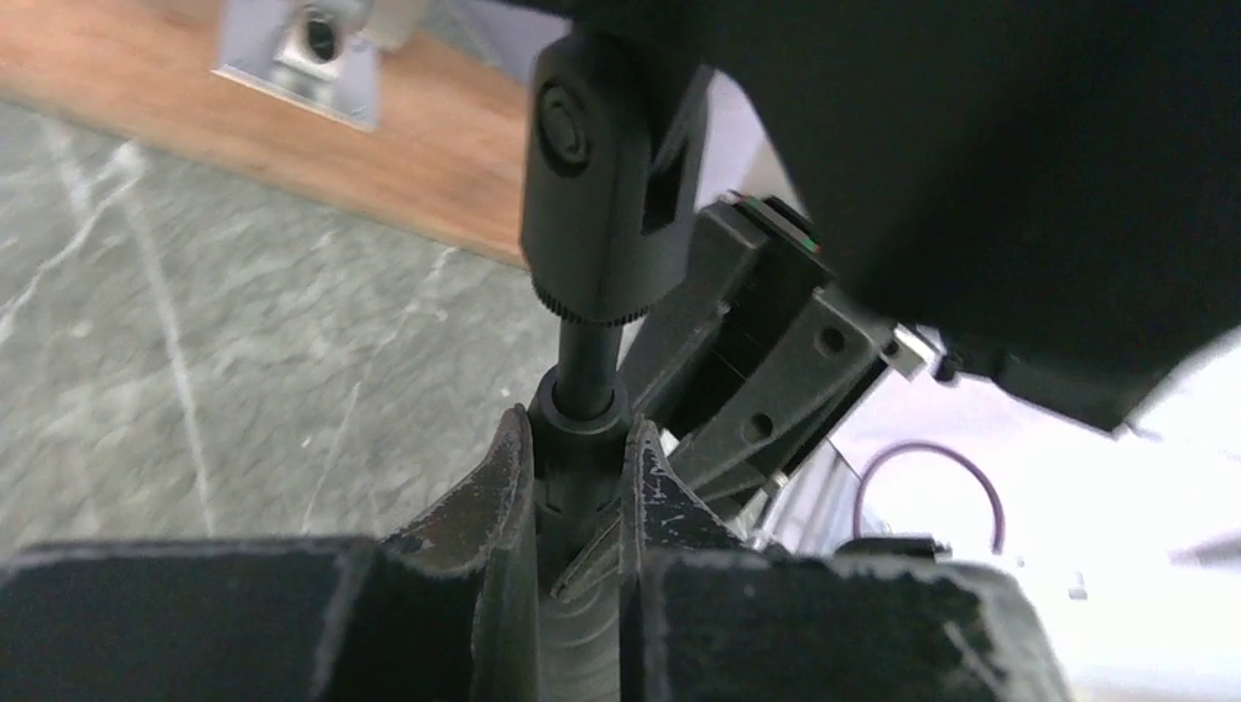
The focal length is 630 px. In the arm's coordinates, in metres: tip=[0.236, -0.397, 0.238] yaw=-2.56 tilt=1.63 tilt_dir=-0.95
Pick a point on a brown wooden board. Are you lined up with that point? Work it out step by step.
Brown wooden board: at (106, 59)
Where the gripper would land if lowered vertically: (283, 658)
Offset right in the image ≈ -0.200 m
Offset up in the image ≈ 0.258 m
Image right, in the arm's axes = (cos(yaw), sin(yaw)) = (cos(-2.56), sin(-2.56)) = (-0.836, -0.549)
Image up, in the arm's axes = (-sin(yaw), cos(yaw)) = (0.549, -0.836)
Move = offset right × image right + offset up × image up = -0.200 × (-0.836, -0.549) + 0.258 × (0.549, -0.836) = (0.309, -0.106) m
Goal = tip + move = (0.236, -0.397) + (0.309, -0.106) = (0.545, -0.503) m
Length of the move = √(0.309² + (-0.106)²) = 0.327 m
Lined up (within 0.02 m)? 0.327 ≥ 0.02, so no
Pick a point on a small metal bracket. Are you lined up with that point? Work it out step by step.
Small metal bracket: at (299, 54)
Where the gripper would land if lowered vertically: (283, 658)
Offset right in the image ≈ -0.129 m (measured parallel to the ground, though from here the point appears right of the landing spot)
Offset up in the image ≈ 0.328 m
Image right, in the arm's axes = (cos(yaw), sin(yaw)) = (cos(-2.56), sin(-2.56)) = (-0.836, -0.549)
Image up, in the arm's axes = (-sin(yaw), cos(yaw)) = (0.549, -0.836)
Move = offset right × image right + offset up × image up = -0.129 × (-0.836, -0.549) + 0.328 × (0.549, -0.836) = (0.288, -0.203) m
Goal = tip + move = (0.236, -0.397) + (0.288, -0.203) = (0.524, -0.600) m
Length of the move = √(0.288² + (-0.203)²) = 0.352 m
Lined up (within 0.02 m)? 0.352 ≥ 0.02, so no
